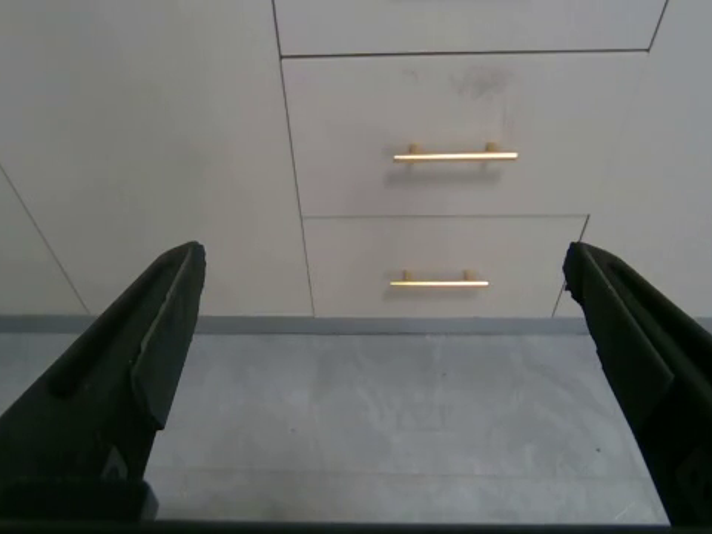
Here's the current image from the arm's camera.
Query: Tell me the distance between the camera and the point at (x=263, y=309).
Result: 0.838m
Query: Tell me the distance between the camera and the point at (x=12, y=39).
Result: 0.540m
Query: Tell me the distance between the camera and the point at (x=175, y=97).
Result: 0.582m
